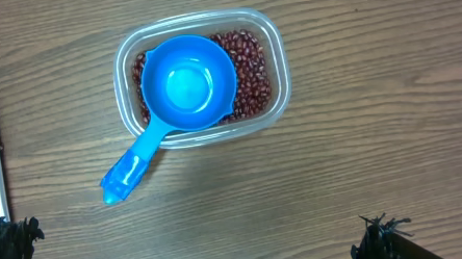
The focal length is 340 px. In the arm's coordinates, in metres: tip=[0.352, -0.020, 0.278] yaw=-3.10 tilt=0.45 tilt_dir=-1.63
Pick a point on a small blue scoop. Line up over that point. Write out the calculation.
Small blue scoop: at (187, 83)
Going straight down, the gripper lands at: (186, 156)
Error right in the image ≈ 0.000 m
Error up in the image ≈ 0.076 m
Image right, in the arm's axes = (cos(yaw), sin(yaw)) = (cos(-3.10), sin(-3.10)) = (-0.999, -0.042)
Image up, in the arm's axes = (-sin(yaw), cos(yaw)) = (0.042, -0.999)
Move = error right × image right + error up × image up = 0.000 × (-0.999, -0.042) + 0.076 × (0.042, -0.999) = (0.003, -0.076) m
New position = tip + move = (0.352, -0.020) + (0.003, -0.076) = (0.355, -0.096) m
Length of the move = √(0.003² + (-0.076)²) = 0.076 m
Lined up already (within 0.02 m)? 0.076 ≥ 0.02, so no
